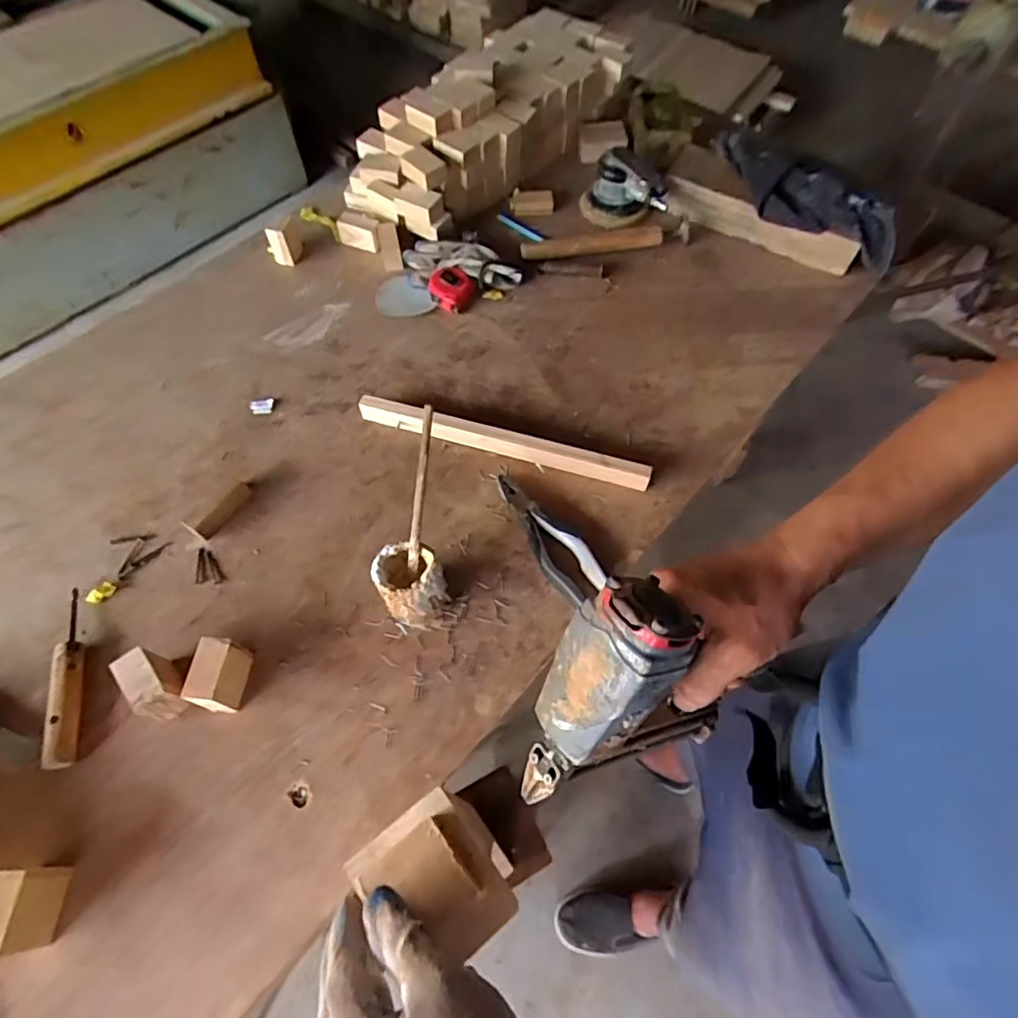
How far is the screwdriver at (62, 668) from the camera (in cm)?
59.3
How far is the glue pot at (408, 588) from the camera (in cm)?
59.9
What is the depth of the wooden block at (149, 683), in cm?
57.0
